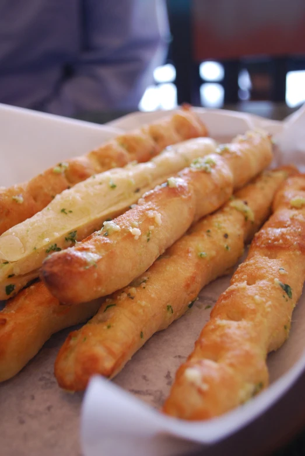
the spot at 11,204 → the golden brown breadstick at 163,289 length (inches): 3
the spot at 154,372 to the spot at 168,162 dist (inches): 5
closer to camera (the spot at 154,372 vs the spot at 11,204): spot at 154,372
